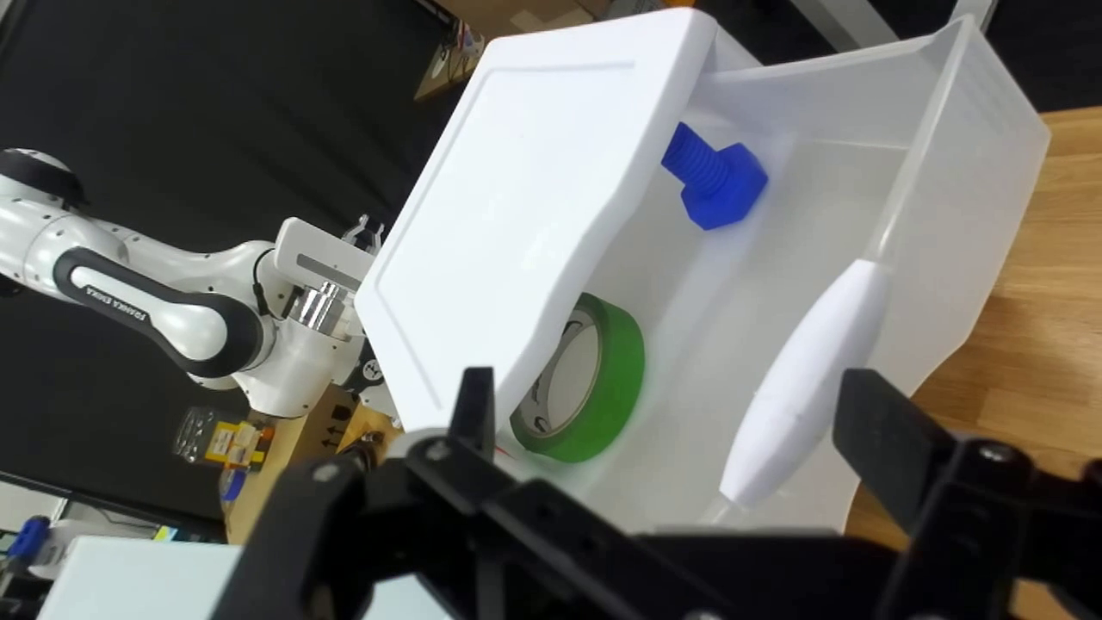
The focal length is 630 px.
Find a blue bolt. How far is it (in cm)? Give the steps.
Location: (723, 184)
Edges: (692, 220), (725, 147)
Apparent span = sqrt((725 - 692)^2 + (220 - 147)^2) = 80 px
Actual span: about 4.3 cm
Distance = focal length * actual span / apparent span = 630 * 4.3 / 80 = 33.9 cm
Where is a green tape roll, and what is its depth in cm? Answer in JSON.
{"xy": [616, 380], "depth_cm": 35.5}
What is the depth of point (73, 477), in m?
1.824
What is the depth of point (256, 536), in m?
0.092
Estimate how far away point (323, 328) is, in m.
0.865
